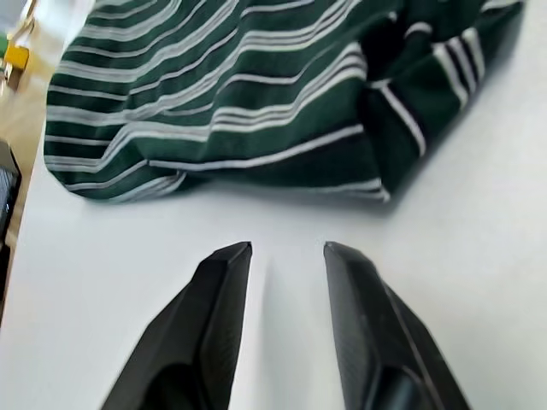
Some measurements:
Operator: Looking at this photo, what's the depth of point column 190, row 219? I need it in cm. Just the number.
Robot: 16.8
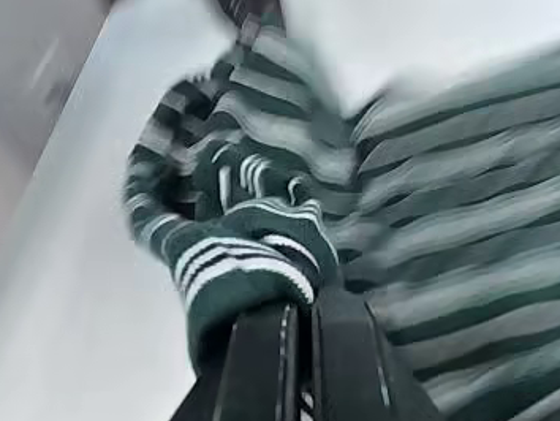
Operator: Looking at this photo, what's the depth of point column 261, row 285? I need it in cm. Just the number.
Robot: 8.1
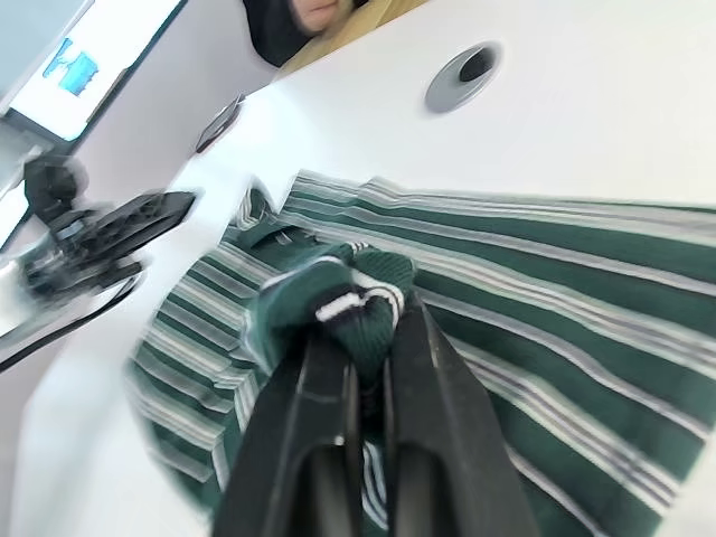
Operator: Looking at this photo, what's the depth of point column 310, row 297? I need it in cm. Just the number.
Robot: 6.9
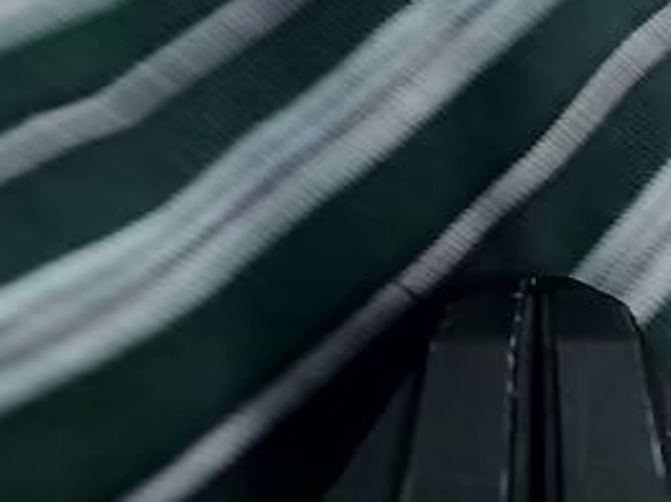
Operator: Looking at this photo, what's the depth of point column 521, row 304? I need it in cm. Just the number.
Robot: 8.3
